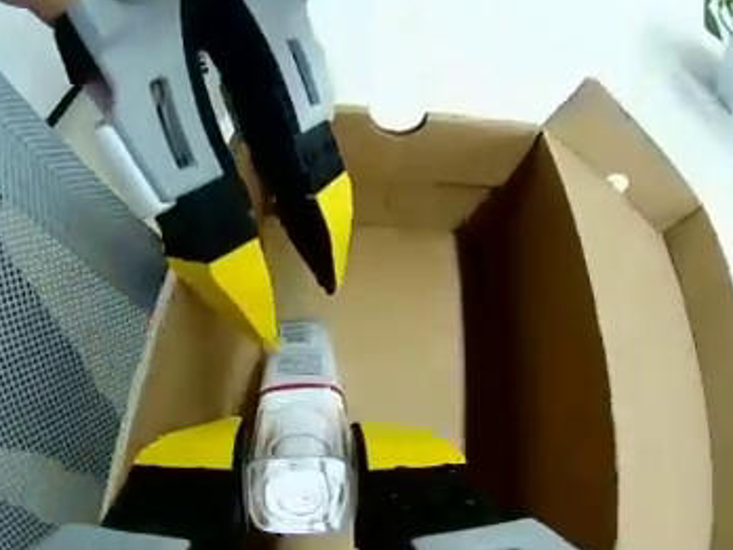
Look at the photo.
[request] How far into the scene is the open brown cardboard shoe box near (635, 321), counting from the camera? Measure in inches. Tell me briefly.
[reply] Roughly 6.6 in.
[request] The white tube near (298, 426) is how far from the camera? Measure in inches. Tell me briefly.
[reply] 4.8 in, roughly.
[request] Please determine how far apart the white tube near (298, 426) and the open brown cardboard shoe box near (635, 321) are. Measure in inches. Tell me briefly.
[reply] Approximately 5.7 in.
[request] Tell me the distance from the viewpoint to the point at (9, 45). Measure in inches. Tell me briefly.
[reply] About 41.4 in from the camera.
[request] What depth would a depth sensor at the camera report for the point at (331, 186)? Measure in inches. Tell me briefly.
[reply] Close to 6.5 in.
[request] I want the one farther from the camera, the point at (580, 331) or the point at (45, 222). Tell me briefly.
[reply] The point at (45, 222) is further away.
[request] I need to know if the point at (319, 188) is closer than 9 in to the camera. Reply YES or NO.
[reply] YES
